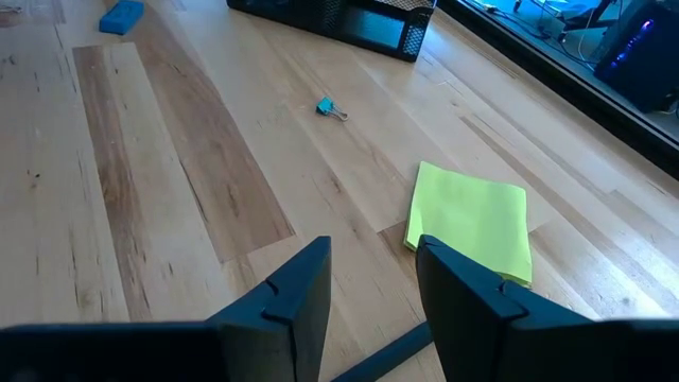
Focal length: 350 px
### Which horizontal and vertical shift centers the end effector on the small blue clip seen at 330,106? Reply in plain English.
I'd say 0.9 inches left and 0.9 inches up.

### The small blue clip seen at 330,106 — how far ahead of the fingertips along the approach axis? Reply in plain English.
7.3 inches in the pointing direction.

